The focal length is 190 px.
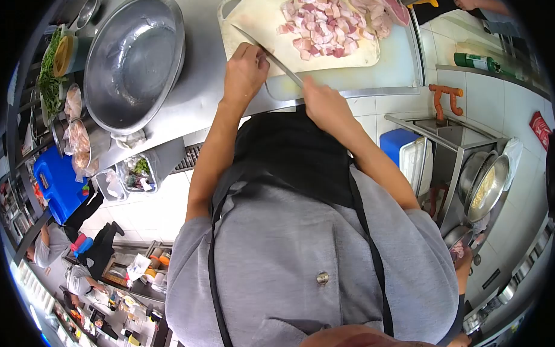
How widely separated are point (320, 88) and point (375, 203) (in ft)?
0.71

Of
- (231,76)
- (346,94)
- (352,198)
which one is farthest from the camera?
(346,94)

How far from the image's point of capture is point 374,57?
12.86 inches

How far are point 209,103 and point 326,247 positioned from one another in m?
0.41

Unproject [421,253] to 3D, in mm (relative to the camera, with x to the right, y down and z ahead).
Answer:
(161, 88, 145)

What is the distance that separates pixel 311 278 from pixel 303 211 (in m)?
0.07

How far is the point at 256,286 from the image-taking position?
0.16 meters

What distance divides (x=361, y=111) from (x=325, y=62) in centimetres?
104.1

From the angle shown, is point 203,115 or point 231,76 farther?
point 203,115

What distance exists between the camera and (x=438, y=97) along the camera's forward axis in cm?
101.0

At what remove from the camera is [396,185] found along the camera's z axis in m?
0.28

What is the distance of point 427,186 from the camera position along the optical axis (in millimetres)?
1069

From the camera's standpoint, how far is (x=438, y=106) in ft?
3.46

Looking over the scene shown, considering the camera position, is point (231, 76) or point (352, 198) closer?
point (352, 198)

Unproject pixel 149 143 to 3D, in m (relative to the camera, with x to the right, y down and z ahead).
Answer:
(-0.397, -0.095, 0.467)

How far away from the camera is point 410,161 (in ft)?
3.30

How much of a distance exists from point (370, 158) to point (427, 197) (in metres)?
1.78

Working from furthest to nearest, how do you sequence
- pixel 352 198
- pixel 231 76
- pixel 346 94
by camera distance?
pixel 346 94 > pixel 231 76 > pixel 352 198

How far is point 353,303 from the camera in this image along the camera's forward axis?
5.02 inches

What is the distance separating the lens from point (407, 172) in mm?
1051

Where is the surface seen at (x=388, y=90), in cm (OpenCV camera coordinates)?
(29.3, -22.1, 39.0)

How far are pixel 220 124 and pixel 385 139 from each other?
4.595 feet
